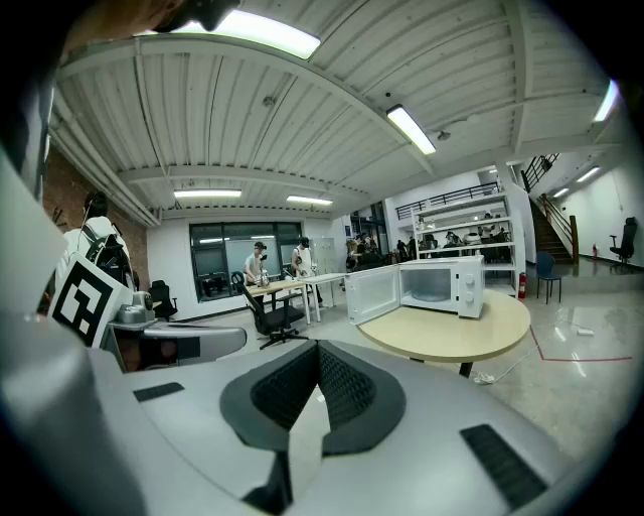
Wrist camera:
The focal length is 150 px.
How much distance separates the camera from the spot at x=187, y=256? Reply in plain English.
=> That's 311 centimeters.
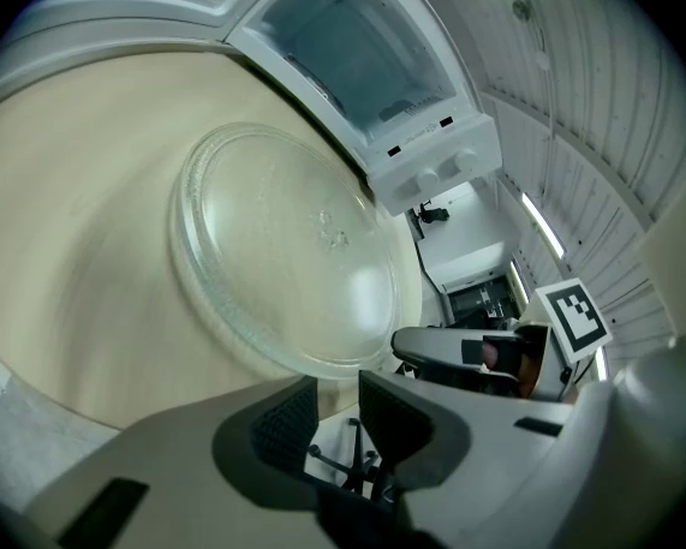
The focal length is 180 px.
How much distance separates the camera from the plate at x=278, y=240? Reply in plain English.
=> That's 13 centimeters.
